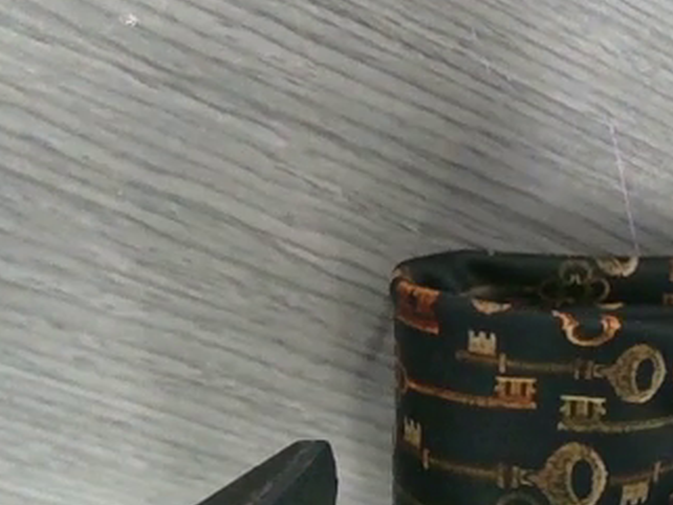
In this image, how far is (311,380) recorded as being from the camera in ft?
0.533

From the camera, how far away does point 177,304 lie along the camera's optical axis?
16.0 centimetres

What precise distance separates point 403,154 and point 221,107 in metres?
0.029

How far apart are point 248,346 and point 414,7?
0.204ft

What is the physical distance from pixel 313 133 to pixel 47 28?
41 millimetres

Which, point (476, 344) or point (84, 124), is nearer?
point (476, 344)

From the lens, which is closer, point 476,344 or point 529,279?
point 476,344

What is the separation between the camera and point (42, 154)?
0.154 metres

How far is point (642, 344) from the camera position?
0.418 ft

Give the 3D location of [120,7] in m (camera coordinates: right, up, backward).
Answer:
(-0.030, 0.036, -0.148)

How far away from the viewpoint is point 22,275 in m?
0.159

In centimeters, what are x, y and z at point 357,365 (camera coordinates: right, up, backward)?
(0.4, -2.0, -16.1)

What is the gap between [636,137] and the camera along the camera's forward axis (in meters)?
0.149

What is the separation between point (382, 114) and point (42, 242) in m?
0.058

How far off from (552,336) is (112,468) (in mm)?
85

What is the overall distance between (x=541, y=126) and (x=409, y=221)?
0.027m

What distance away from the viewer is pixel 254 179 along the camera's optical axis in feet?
0.503

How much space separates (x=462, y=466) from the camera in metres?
0.132

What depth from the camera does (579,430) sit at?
0.129 metres

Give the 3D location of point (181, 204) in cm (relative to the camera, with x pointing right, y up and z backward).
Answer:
(-2.4, 0.7, -15.5)
